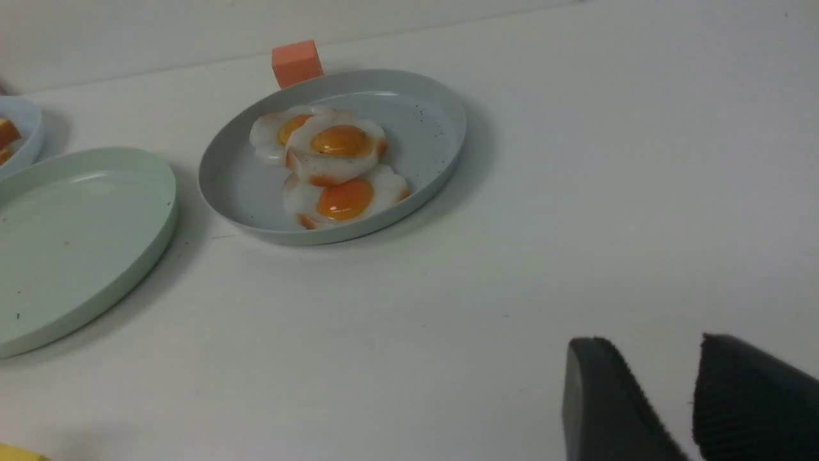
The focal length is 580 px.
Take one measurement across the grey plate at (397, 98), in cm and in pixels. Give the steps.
Real span ≈ 18.6 cm
Opposite edges: (206, 201), (464, 114)
Apparent span = sqrt((464 - 206)^2 + (201 - 114)^2) = 272 px
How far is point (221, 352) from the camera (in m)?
0.310
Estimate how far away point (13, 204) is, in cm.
43.6
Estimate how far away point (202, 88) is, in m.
0.536
